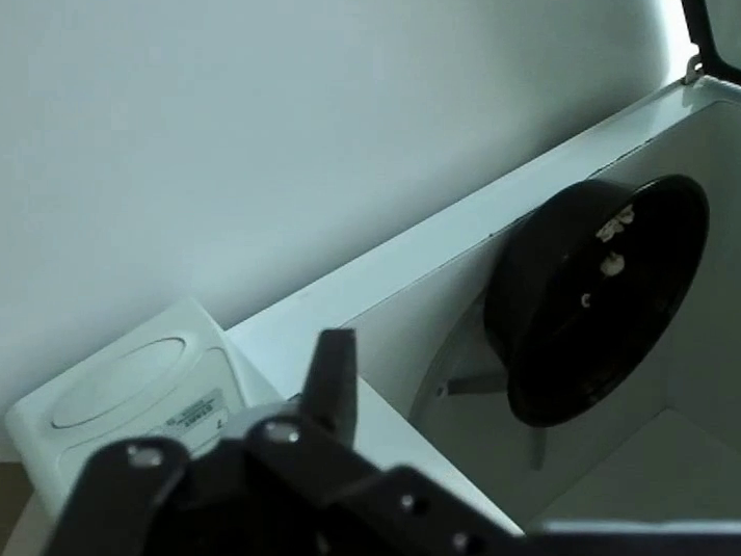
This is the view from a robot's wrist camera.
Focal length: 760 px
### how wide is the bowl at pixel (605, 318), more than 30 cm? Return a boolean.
False

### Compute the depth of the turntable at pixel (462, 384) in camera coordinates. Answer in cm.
52.1 cm.

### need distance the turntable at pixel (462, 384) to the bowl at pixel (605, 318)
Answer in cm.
11.5 cm.

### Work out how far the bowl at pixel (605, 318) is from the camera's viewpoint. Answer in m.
0.547 m.

